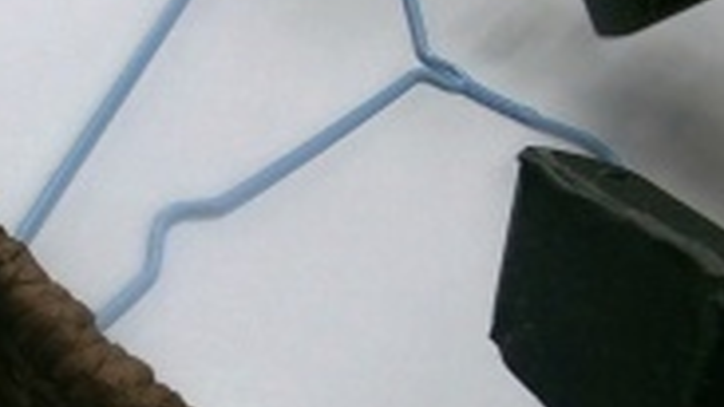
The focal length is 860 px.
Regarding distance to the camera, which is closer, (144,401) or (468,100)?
(144,401)

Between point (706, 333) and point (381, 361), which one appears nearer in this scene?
point (706, 333)

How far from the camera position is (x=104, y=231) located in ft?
0.84

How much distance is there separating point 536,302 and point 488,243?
8.59 inches

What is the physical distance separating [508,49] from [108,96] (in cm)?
19.4

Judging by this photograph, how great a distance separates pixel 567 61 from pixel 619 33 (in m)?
0.09

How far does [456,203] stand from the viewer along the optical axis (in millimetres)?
334

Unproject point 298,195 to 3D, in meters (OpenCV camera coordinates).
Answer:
(-0.023, -0.003, 0.301)

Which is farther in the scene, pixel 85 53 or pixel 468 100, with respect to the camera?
pixel 468 100

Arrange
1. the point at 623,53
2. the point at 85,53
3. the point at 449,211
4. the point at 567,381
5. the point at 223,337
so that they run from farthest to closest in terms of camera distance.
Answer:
1. the point at 623,53
2. the point at 449,211
3. the point at 85,53
4. the point at 223,337
5. the point at 567,381

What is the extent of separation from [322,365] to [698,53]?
302 mm

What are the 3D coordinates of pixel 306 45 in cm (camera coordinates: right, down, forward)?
(-2.4, -6.3, 35.2)

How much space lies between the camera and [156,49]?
0.31 meters

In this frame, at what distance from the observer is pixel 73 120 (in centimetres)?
27.6

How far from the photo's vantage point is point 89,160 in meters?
0.27

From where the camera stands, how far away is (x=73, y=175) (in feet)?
0.86

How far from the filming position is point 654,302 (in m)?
0.09

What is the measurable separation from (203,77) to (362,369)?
12.3 cm

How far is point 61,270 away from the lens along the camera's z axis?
9.43 inches

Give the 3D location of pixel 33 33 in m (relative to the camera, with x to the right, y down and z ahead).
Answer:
(-0.115, -0.060, 0.292)

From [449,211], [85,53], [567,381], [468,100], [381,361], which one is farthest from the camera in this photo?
[468,100]

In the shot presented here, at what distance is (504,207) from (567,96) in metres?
0.09

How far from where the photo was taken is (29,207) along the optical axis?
24.8 centimetres
